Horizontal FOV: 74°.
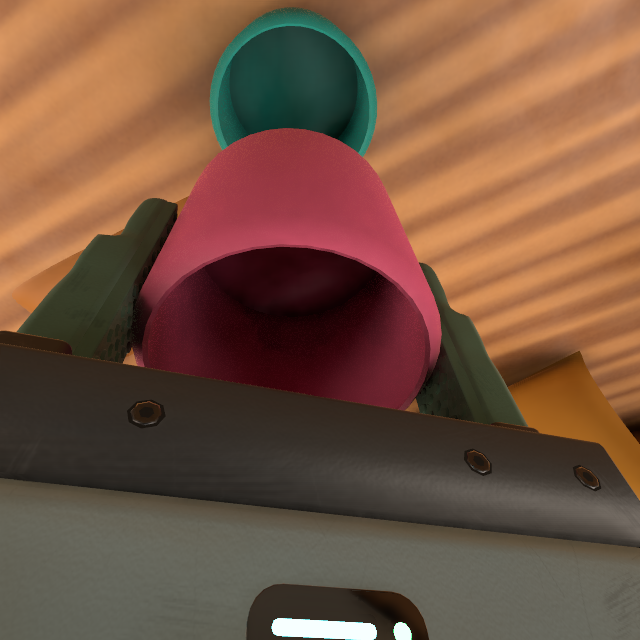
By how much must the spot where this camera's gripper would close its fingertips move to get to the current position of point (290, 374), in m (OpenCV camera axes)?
(-0.001, 0.042, 0.009)

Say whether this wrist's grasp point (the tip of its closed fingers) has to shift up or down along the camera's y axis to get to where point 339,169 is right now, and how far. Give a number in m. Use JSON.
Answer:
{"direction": "up", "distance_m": 0.020}

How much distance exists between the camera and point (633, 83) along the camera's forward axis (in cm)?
32.7

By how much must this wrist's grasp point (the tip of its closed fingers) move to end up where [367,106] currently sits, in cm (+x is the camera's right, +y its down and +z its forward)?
(4.0, -11.6, 12.4)

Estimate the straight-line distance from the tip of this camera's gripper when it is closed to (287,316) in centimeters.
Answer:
4.3

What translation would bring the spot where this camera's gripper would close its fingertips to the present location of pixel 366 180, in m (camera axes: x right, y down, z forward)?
(0.023, -0.019, -0.025)

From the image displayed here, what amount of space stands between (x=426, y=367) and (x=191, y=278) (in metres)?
0.092

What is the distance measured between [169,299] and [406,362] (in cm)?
7.5

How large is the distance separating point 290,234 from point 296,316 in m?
0.102

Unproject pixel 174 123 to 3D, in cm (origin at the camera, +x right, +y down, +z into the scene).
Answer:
(-11.2, -15.1, 32.8)

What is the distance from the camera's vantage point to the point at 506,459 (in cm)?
7.0

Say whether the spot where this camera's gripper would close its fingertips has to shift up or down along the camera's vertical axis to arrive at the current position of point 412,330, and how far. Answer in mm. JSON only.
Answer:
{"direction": "down", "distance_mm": 25}

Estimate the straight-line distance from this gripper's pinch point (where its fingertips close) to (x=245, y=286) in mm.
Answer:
35

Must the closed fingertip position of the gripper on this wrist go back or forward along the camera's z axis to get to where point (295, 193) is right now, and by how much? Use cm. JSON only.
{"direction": "back", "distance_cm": 5.2}

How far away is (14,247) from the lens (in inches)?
15.15

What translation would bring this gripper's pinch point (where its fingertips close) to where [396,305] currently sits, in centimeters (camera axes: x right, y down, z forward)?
(3.6, 1.7, -0.3)

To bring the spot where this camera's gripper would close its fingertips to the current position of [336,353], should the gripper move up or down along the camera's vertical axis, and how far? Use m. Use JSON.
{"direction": "down", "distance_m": 0.035}

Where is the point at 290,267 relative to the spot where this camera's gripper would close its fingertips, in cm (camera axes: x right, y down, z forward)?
(-0.2, 0.1, 2.2)

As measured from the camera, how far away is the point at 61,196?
35.8 centimetres

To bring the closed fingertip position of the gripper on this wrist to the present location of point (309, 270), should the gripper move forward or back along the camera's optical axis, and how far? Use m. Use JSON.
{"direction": "forward", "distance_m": 0.023}
